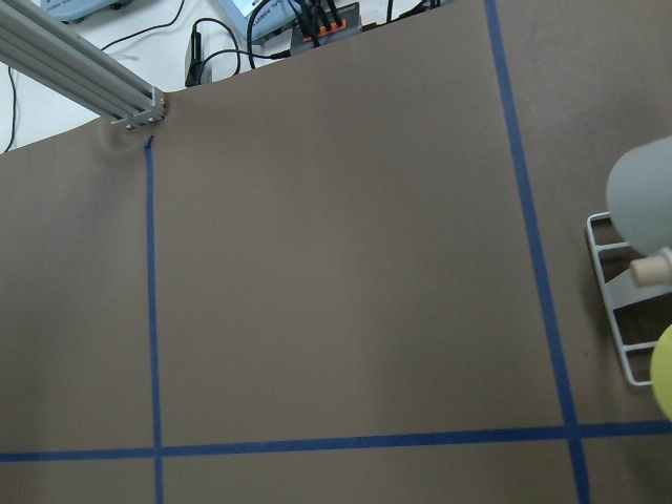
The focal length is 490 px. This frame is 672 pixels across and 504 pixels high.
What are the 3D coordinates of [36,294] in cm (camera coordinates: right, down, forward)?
(-37.3, 5.5, 60.1)

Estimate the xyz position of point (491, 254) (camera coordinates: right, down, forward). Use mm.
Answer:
(132, 3, 416)

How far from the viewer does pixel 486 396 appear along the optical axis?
397 millimetres

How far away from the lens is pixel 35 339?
58.8cm

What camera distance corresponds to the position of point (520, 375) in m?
0.391

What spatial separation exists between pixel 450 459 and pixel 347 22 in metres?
0.499

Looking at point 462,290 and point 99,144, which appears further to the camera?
point 99,144

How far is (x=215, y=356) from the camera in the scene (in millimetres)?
494

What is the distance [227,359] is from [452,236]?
9.92 inches

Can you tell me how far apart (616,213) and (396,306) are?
0.648 feet

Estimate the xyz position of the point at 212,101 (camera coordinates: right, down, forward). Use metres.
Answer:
(-0.142, -0.170, 0.554)

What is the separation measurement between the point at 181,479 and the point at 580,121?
1.637ft

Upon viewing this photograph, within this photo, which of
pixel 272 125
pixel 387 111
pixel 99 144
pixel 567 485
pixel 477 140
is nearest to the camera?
pixel 567 485

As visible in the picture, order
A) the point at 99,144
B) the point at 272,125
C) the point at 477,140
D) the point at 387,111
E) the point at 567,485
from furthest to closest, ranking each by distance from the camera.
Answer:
the point at 99,144, the point at 272,125, the point at 387,111, the point at 477,140, the point at 567,485

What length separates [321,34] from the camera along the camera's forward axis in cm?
60.0

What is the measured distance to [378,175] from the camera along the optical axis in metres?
0.466

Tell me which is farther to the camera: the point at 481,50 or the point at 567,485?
the point at 481,50

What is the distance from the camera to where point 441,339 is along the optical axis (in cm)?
41.8

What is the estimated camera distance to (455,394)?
0.406 metres

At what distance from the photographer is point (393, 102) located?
47.4 centimetres

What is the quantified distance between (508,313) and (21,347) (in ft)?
1.861

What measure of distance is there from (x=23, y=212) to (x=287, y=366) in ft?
1.422

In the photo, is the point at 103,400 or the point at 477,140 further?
the point at 103,400
